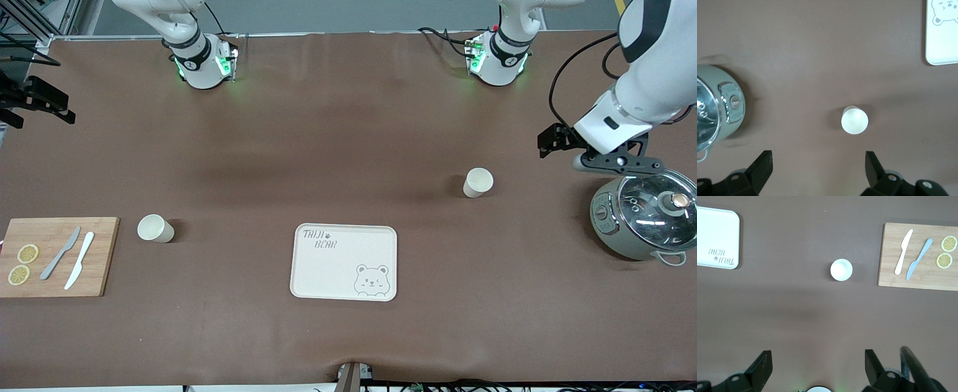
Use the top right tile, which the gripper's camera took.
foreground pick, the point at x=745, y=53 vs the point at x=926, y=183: the point at x=926, y=183
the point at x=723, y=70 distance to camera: 521 millimeters
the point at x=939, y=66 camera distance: 496 millimeters
